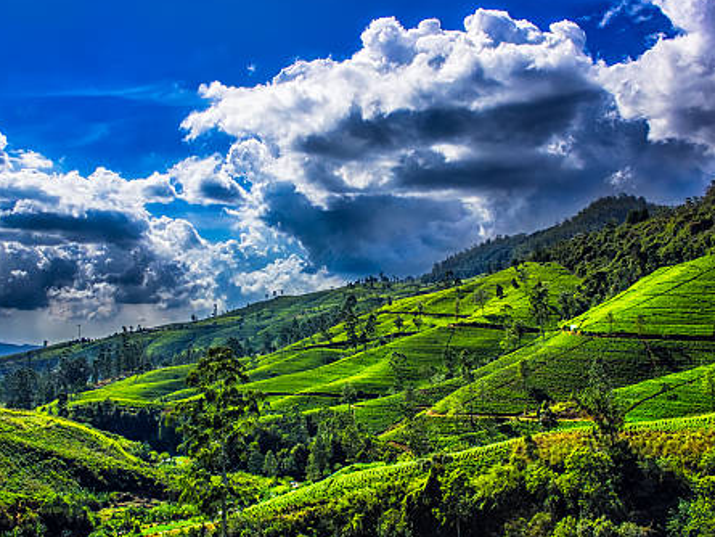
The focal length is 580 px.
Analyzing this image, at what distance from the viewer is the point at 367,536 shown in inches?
2270

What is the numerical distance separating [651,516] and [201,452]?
122ft

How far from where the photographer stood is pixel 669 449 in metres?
56.0

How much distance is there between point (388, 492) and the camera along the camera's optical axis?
60.7 m

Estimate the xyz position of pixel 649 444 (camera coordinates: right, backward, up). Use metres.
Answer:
(27.11, -57.49, -16.53)

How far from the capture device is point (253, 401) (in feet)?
153

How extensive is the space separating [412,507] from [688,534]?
891 inches

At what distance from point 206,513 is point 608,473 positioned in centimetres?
3449

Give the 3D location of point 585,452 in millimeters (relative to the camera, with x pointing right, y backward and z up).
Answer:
(20671, -55756, -16921)

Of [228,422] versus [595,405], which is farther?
[595,405]

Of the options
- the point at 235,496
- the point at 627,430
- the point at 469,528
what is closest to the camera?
the point at 235,496

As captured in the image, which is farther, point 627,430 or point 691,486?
point 627,430

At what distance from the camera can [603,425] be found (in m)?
57.8

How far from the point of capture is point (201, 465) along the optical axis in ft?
152

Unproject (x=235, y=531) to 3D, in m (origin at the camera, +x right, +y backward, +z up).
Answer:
(-12.50, -58.63, -26.71)

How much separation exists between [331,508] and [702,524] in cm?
3231

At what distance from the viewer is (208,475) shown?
45232 mm

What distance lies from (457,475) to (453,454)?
8.77 metres

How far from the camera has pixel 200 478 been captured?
4484 cm

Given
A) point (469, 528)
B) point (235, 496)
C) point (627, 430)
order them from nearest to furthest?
1. point (235, 496)
2. point (469, 528)
3. point (627, 430)

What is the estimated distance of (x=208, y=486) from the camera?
1776 inches

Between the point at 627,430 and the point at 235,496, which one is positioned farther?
the point at 627,430

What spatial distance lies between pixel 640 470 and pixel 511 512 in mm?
11552
